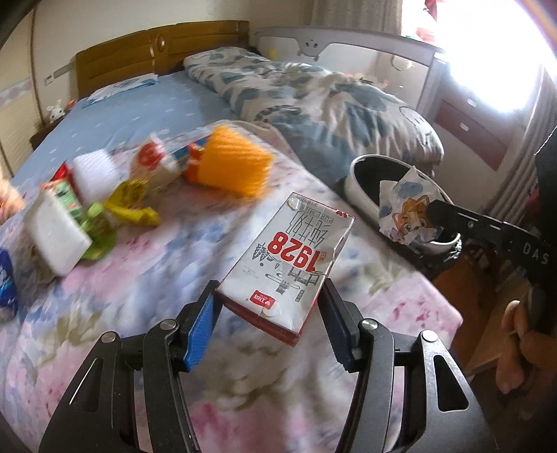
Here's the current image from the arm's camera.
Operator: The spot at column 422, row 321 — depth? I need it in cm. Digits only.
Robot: 15.2
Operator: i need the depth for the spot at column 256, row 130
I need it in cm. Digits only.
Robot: 39.1
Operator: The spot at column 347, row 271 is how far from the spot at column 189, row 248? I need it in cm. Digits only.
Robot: 15.2
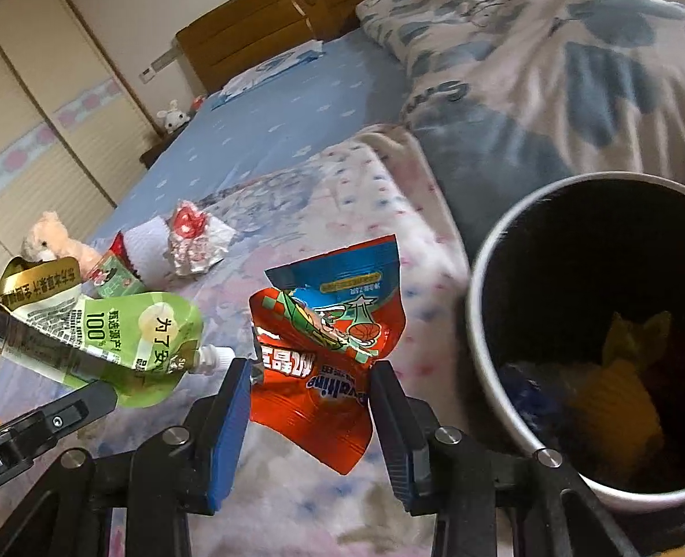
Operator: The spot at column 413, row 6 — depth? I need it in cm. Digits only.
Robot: 121.6
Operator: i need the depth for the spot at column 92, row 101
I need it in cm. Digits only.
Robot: 170.6
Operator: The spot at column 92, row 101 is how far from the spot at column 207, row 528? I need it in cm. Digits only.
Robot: 256.6
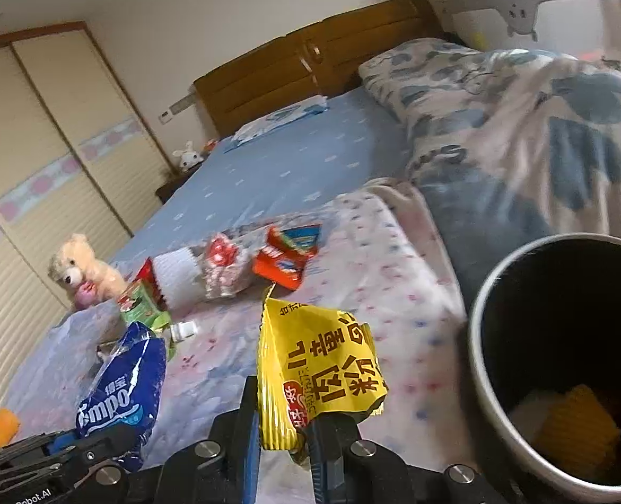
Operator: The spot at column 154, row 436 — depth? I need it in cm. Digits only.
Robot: 22.8
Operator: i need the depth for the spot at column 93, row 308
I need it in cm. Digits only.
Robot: 57.0
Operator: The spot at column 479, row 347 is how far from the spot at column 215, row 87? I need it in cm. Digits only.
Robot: 246.9
